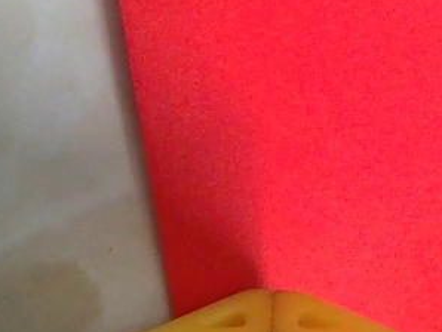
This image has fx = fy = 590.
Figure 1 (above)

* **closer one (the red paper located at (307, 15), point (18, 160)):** Point (18, 160)
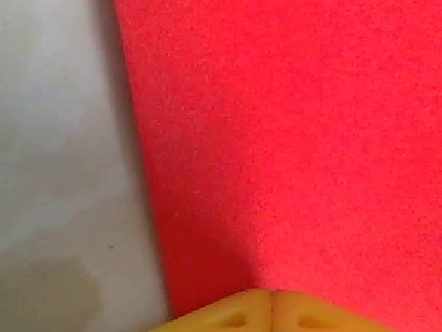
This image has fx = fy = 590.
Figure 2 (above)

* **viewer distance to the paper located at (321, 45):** 9.6 cm
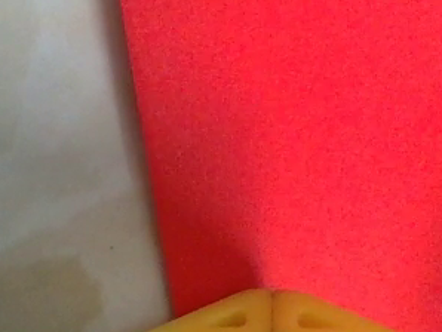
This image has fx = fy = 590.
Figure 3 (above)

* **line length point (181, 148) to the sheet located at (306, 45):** 2.8 cm
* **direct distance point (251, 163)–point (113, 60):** 2.7 cm
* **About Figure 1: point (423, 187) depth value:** 11.7 cm
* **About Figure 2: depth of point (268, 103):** 9.1 cm
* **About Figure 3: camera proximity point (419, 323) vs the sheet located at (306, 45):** The sheet located at (306, 45)
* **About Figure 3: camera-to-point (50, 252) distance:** 7.5 cm
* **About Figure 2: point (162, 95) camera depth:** 7.9 cm
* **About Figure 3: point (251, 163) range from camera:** 9.0 cm
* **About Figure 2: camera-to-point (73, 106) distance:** 7.3 cm
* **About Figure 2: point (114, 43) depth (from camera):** 7.5 cm
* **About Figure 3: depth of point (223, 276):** 9.1 cm
